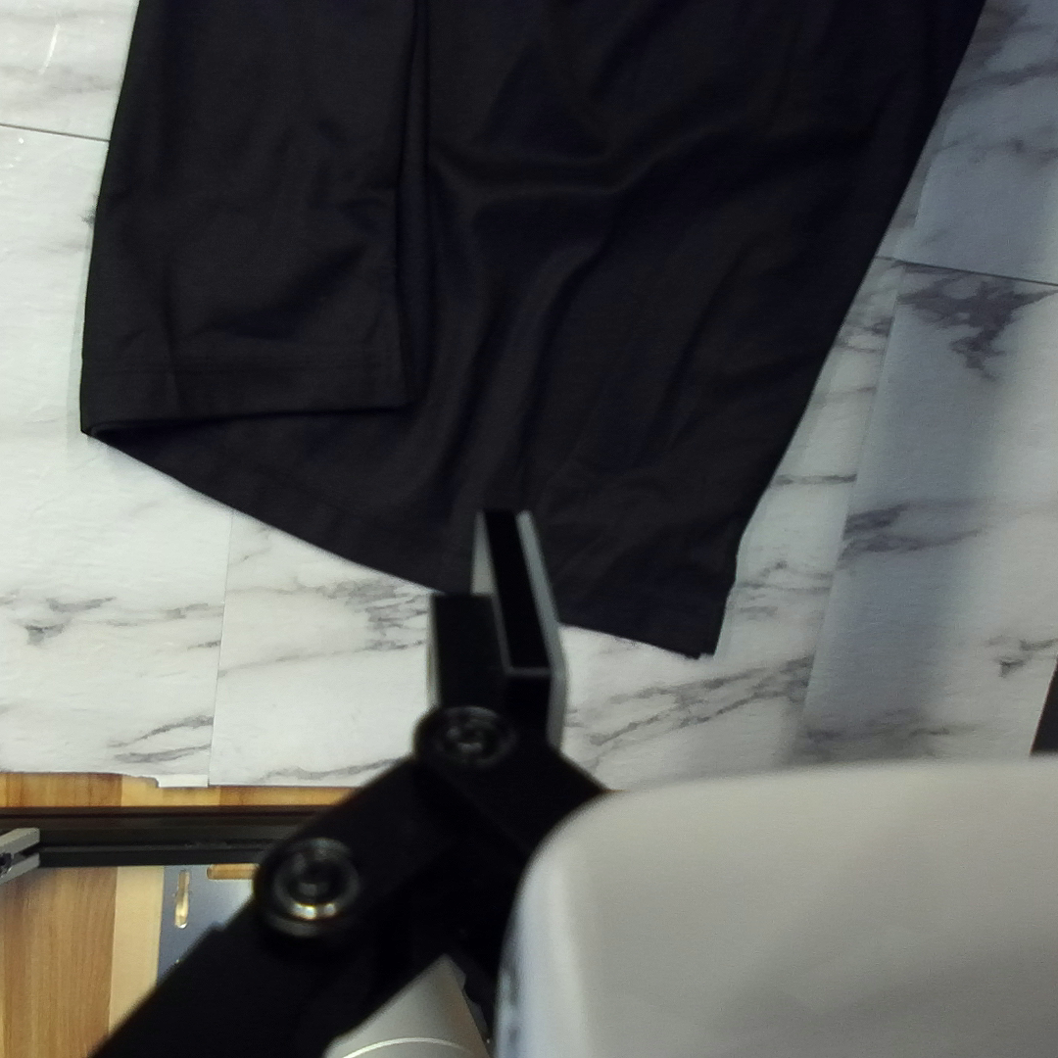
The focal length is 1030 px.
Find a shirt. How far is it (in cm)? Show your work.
Location: (625, 295)
Opposite edges: (110, 136), (838, 329)
Span in pixels = √((838 − 110)² + (329 − 136)²) = 753 px
Actual span ≈ 33.6 cm
Distance from the camera = focal length × actual span / span in pixels = 1030 × 33.6 / 753 = 46.0 cm
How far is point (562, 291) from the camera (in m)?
0.456
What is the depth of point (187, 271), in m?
0.418
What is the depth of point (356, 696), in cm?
48.7
